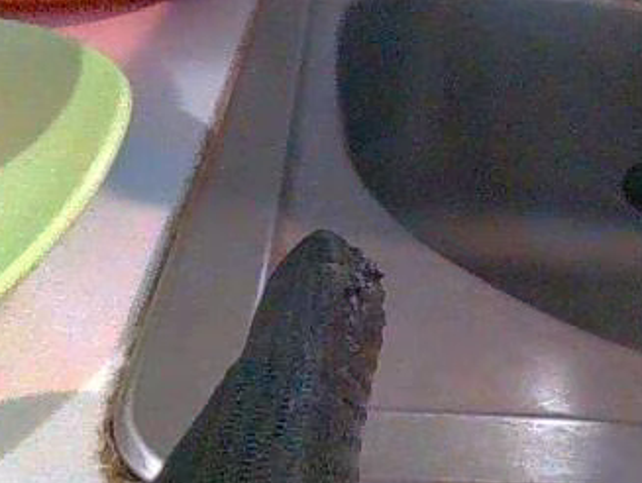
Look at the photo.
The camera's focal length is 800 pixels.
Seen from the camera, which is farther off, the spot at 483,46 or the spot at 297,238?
The spot at 483,46
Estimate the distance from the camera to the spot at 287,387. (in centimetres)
7.3 centimeters
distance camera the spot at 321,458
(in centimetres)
7.0 centimeters
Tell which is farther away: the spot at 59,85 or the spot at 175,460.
The spot at 59,85
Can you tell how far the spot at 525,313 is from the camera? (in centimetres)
16.4 centimeters
